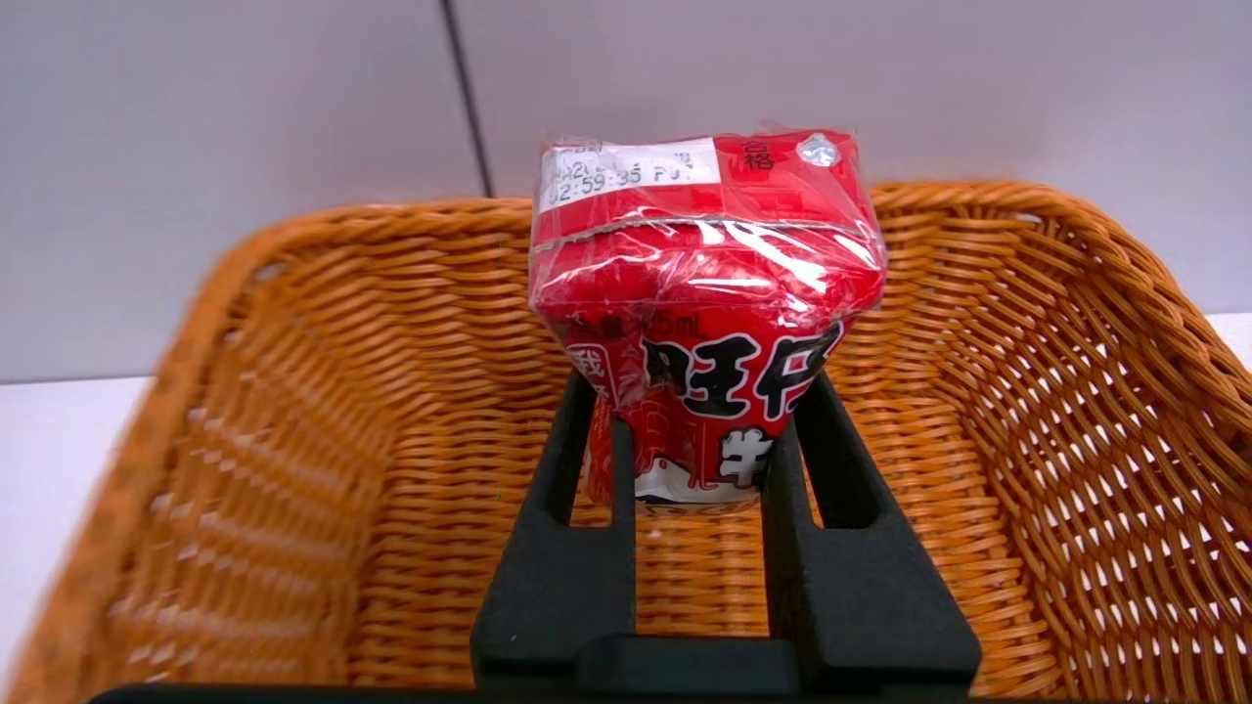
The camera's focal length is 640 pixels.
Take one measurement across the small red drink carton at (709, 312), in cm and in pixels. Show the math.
True size ≈ 5.8 cm
Edge pixels: (701, 138), (719, 504)
Apparent size = √((719 - 701)² + (504 - 138)²) = 366 px
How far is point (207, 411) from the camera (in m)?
0.18
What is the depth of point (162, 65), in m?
0.18
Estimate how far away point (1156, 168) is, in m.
0.23
